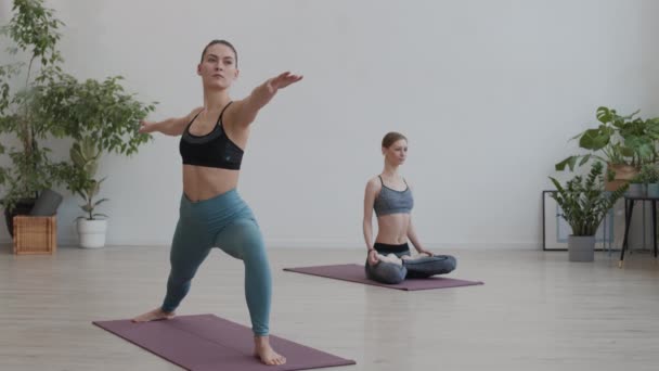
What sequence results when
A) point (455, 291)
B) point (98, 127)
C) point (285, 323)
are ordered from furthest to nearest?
point (98, 127) > point (455, 291) > point (285, 323)

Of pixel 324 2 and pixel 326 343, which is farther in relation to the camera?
pixel 324 2

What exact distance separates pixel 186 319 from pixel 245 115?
1153 mm

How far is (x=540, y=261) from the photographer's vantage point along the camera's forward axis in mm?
6801

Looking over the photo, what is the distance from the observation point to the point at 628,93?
309 inches

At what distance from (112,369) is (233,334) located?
0.69 meters

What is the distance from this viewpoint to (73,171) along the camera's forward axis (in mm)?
7496

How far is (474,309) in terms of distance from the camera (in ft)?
14.3

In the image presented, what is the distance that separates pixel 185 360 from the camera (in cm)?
310

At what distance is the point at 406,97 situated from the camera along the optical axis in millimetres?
7949

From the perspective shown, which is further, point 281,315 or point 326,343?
point 281,315

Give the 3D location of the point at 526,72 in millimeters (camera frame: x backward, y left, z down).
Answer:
(-7914, -1755, -1010)

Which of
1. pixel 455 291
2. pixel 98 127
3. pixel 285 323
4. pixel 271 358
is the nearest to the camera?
pixel 271 358

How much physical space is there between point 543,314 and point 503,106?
394 cm

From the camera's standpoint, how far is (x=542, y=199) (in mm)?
7895

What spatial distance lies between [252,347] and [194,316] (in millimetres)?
757

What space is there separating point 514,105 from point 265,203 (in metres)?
2.39

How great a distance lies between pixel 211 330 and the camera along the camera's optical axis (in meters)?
3.69

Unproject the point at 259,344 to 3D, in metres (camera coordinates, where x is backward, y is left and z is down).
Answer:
(-3.12, 0.25, 0.56)

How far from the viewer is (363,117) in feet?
26.1

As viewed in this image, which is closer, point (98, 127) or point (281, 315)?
point (281, 315)

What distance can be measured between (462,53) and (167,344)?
17.1 ft

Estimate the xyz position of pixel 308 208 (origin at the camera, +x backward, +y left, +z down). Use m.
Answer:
(-7.96, 0.19, 0.21)
